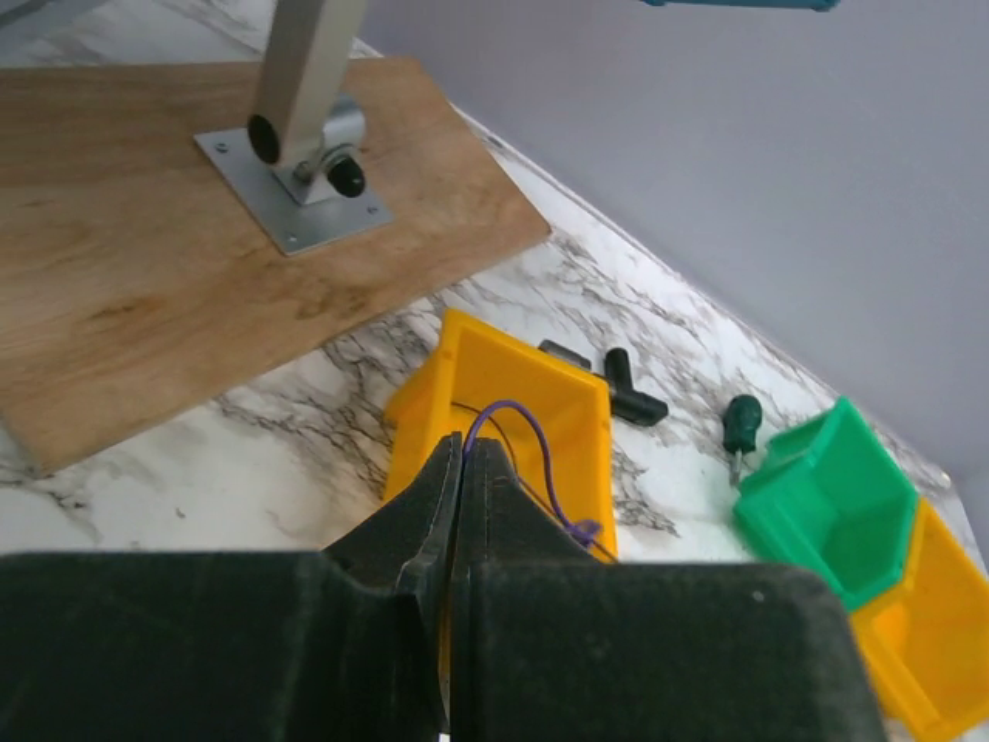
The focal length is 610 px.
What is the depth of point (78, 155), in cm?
33.5
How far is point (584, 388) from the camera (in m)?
0.383
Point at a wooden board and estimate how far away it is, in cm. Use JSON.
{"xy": [149, 297], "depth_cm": 31.8}
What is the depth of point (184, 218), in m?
0.353
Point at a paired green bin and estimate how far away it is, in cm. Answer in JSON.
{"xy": [829, 503], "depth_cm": 62.0}
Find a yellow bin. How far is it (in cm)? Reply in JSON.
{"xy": [479, 367], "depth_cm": 37.2}
